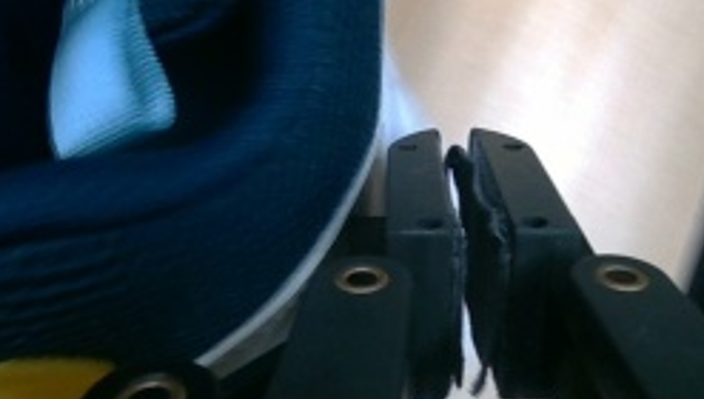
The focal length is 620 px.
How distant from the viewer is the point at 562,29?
19.1cm

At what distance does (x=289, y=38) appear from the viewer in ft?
0.36

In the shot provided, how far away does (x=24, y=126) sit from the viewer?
0.16 m

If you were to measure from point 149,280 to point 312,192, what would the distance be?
2.9cm

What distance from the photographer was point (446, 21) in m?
0.18

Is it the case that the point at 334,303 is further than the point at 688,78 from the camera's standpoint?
No

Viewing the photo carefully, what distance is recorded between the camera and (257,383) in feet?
0.23

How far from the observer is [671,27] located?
0.651 feet

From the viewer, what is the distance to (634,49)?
0.637 feet

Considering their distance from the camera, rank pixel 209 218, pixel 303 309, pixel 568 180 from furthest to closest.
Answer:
pixel 568 180 > pixel 209 218 > pixel 303 309

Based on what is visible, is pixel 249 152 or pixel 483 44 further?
pixel 483 44

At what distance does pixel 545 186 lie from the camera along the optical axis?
0.10 meters

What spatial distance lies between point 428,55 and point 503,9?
0.03 metres

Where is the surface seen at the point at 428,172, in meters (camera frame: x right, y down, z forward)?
(0.013, -0.005, 0.104)

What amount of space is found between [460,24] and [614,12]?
0.06m

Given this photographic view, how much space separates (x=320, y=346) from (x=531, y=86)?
14.1 cm

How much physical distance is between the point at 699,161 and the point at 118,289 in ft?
0.58

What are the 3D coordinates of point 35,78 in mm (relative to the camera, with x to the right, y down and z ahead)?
(-78, -30, 162)

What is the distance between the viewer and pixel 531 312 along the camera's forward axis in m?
0.08

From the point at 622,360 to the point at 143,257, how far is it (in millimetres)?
74

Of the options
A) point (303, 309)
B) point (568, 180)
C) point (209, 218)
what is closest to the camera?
point (303, 309)

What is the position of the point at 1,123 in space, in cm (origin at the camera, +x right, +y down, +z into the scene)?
(-8.4, -1.8, 15.7)
